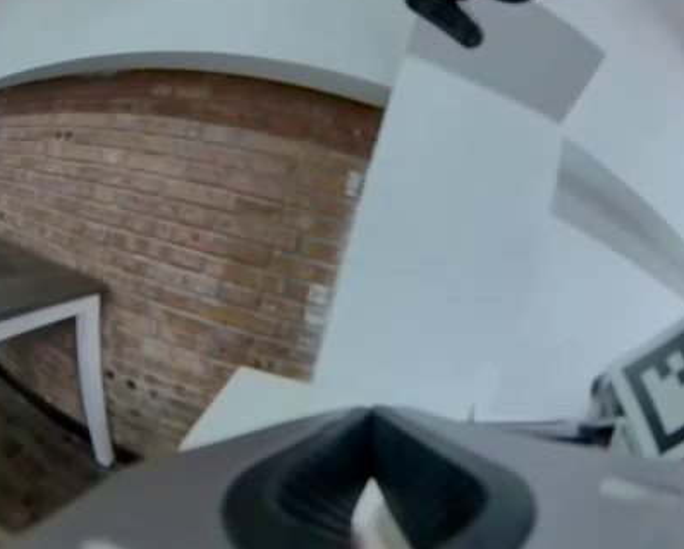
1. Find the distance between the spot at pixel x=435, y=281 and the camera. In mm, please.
Approximately 479 mm.
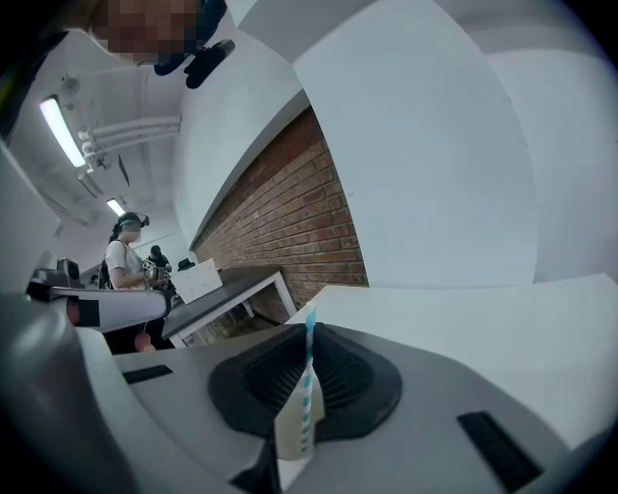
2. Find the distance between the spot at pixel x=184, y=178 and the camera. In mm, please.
Approximately 1661 mm.
